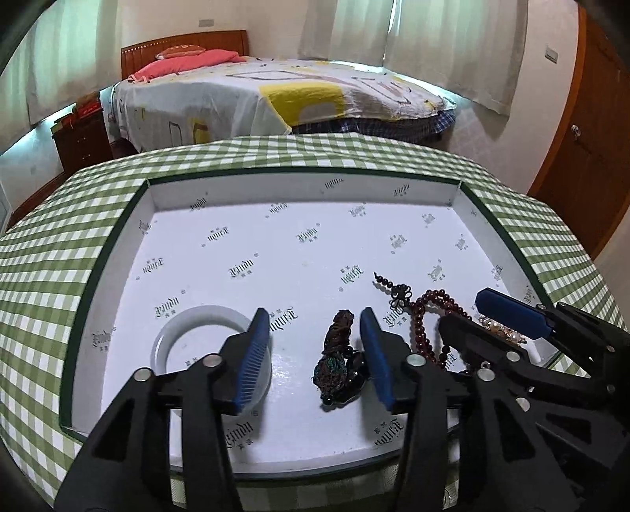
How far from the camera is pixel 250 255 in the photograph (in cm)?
17.2

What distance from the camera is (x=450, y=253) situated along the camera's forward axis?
0.650 feet

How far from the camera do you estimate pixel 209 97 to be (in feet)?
1.357

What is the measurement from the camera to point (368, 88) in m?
0.656

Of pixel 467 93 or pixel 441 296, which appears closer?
pixel 441 296

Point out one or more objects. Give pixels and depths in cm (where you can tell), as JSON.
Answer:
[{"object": "dark woven tassel charm", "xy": [339, 355], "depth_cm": 11.8}, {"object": "box", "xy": [307, 185], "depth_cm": 21.3}, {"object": "white bangle", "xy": [205, 347]}]

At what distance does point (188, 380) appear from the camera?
0.211ft

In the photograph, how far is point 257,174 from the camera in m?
0.198

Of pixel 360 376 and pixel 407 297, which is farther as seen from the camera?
pixel 407 297

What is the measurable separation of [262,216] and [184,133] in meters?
0.554

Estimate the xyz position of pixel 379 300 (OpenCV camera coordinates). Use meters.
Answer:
(0.043, 0.031, 0.157)

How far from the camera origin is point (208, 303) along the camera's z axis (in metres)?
0.142

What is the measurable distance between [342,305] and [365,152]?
30.4cm

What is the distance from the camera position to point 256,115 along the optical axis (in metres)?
0.363

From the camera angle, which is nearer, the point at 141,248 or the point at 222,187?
the point at 141,248

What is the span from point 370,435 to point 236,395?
80 millimetres

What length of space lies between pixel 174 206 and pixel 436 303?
0.775ft

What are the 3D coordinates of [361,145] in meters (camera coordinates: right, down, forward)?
(0.079, -0.188, 0.385)
